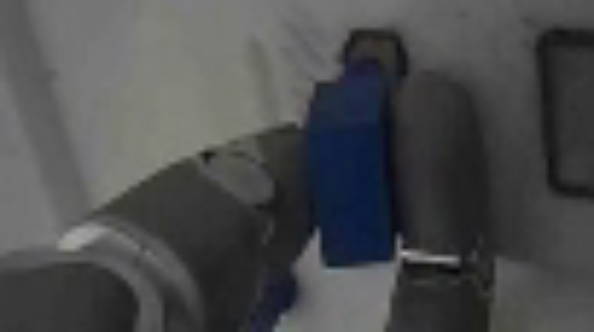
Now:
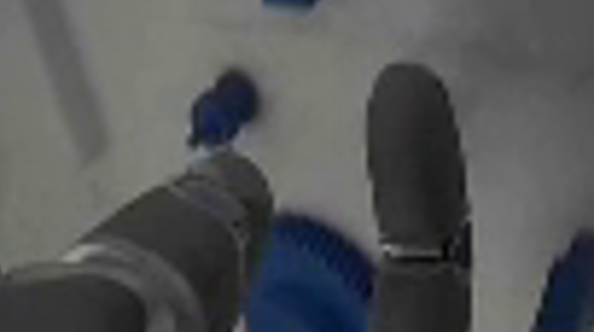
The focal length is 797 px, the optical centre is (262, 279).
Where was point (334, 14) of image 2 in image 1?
hidden
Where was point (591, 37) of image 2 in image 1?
out of view
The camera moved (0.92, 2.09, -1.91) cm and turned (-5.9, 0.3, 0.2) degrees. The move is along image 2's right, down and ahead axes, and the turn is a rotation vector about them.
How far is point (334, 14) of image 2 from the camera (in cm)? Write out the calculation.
Match in image 1: hidden, so can't triangulate
Depth by eye ≈ 17.4 cm
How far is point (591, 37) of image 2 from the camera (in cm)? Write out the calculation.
Match in image 1: out of view, so can't triangulate
Depth by eye ≈ 13.5 cm
